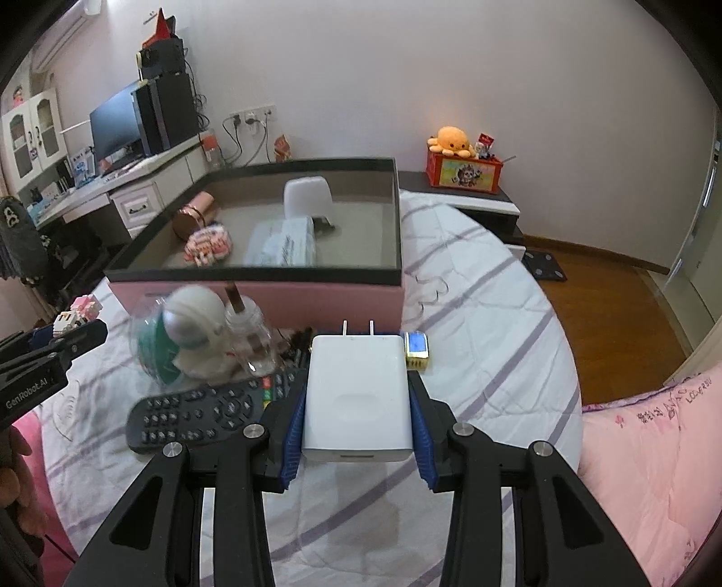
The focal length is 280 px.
the white charger seen at (357, 392) width across:
1.5 inches
the plush orange octopus seen at (452, 141) distance from the white quilt seen at (349, 524):
49.5 inches
